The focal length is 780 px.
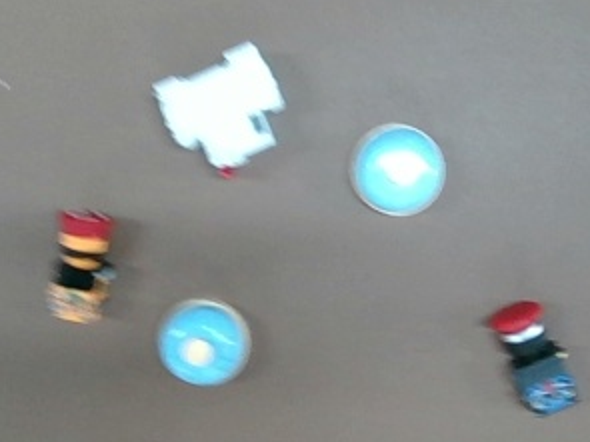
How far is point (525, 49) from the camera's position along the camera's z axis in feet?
1.837

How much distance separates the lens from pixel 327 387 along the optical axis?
58.2cm

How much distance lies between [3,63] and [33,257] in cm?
14.3

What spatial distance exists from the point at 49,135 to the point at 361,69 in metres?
0.233

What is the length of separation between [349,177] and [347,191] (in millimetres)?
10

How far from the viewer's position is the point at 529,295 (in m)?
0.572

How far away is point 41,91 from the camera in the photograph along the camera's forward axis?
0.574 metres

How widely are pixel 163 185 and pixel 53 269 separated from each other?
4.18 inches

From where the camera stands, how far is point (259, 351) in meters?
0.582

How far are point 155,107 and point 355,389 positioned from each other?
25.7 cm

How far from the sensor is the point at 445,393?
579 millimetres

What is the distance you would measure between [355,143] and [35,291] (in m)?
0.265

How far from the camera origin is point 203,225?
57.7cm

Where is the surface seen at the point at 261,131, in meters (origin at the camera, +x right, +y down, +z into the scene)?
(-0.023, -0.060, 0.536)

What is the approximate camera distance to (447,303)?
574mm

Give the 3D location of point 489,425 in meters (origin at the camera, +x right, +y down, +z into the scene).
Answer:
(0.148, 0.156, 0.580)

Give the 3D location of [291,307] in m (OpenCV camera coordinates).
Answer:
(-0.003, 0.065, 0.579)

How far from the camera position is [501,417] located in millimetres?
579
